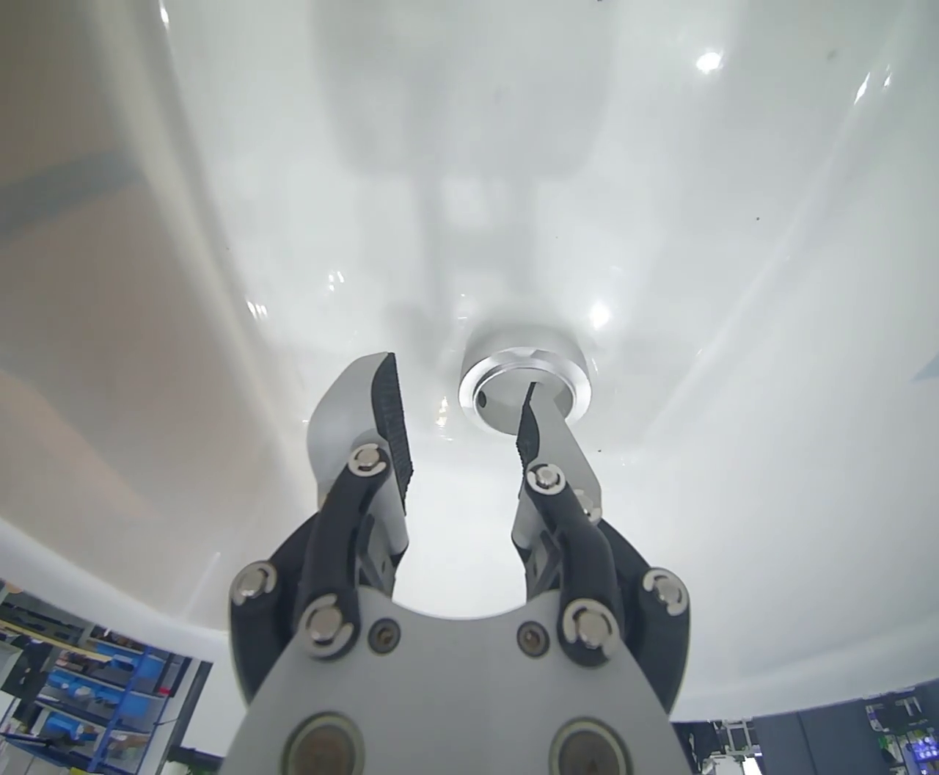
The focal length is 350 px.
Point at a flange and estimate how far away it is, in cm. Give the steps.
Location: (503, 362)
Opposite edges: (458, 392), (585, 366)
Size in the image = √((585 - 458)² + (392 - 366)²) = 130 px
Actual size ≈ 4.7 cm
Distance from the camera = focal length · actual size / size in the image = 350 · 4.7 / 130 = 12.7 cm
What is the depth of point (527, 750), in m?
0.045
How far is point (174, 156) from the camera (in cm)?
9.5
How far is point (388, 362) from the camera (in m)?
0.115
